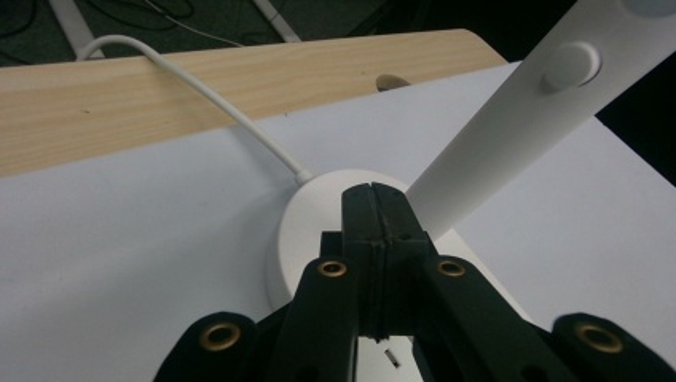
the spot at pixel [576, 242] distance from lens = 27.2 centimeters.
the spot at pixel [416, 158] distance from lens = 26.3 centimeters.
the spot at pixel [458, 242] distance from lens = 18.4 centimeters.
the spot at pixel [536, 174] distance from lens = 30.9 centimeters.
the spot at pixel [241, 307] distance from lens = 15.7 centimeters.
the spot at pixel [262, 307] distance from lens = 16.0 centimeters.
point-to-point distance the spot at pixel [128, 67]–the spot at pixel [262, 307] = 19.7 centimeters.
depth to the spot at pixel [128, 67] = 24.0 centimeters.
